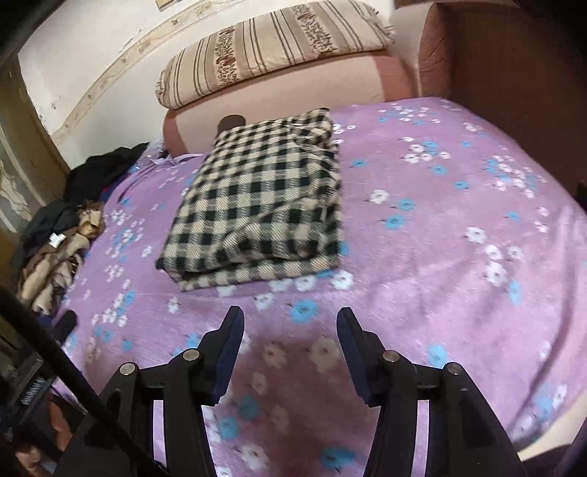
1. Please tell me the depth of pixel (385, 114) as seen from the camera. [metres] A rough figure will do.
Pixel (385, 114) lies at roughly 0.41 m from the camera.
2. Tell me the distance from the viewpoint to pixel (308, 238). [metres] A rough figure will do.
From where the picture was taken, pixel (308, 238) is about 0.19 m away.
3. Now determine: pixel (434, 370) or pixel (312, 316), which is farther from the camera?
Between pixel (434, 370) and pixel (312, 316), the one lying at greater depth is pixel (312, 316).
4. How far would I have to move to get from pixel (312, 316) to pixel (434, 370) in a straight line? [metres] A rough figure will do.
The segment joining pixel (312, 316) and pixel (434, 370) has a length of 0.12 m.
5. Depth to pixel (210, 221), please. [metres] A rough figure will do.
The distance between the lens and pixel (210, 221) is 0.24 m.
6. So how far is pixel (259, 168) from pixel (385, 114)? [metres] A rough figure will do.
Pixel (259, 168) and pixel (385, 114) sit about 0.37 m from each other.
